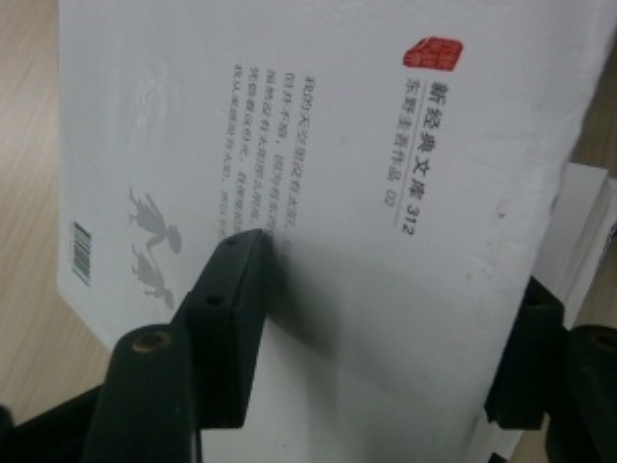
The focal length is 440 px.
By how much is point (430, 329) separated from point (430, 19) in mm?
53

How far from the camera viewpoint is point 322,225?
0.296ft

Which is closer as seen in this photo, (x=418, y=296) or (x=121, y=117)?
(x=418, y=296)

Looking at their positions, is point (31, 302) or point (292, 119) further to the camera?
point (31, 302)

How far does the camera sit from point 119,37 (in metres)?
0.154

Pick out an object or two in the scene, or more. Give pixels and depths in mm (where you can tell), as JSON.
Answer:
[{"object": "barcode", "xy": [84, 249]}, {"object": "raised white cover", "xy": [337, 196], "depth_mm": 87}]

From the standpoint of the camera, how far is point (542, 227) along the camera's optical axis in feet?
0.215

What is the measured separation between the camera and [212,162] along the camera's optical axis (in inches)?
4.65

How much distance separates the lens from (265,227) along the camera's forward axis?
102 millimetres

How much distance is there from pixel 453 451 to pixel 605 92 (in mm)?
198

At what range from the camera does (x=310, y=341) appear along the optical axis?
0.096m

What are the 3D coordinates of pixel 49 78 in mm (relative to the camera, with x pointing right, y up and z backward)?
(-199, 118, -338)

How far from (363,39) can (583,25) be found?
0.035 m

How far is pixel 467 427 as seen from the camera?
0.247ft

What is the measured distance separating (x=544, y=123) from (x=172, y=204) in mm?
112

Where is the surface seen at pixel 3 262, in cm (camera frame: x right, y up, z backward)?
(-20.6, -2.1, -29.5)

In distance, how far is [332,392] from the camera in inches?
3.64
